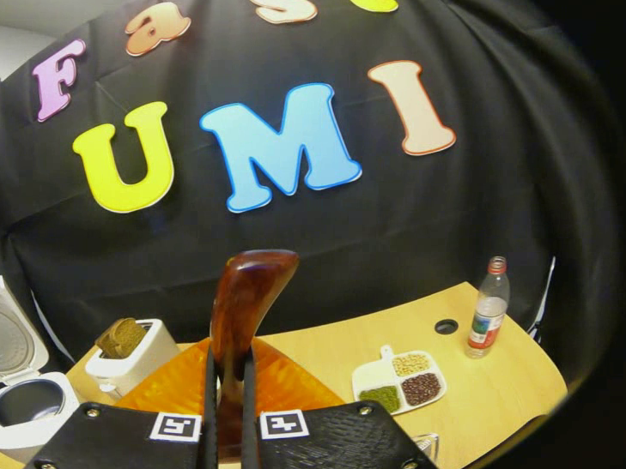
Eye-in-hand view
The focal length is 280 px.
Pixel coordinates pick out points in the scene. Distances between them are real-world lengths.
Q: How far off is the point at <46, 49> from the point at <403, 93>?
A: 1.294 m
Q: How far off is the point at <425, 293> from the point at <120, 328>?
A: 0.783 m
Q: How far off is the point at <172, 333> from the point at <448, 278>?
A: 0.893 m
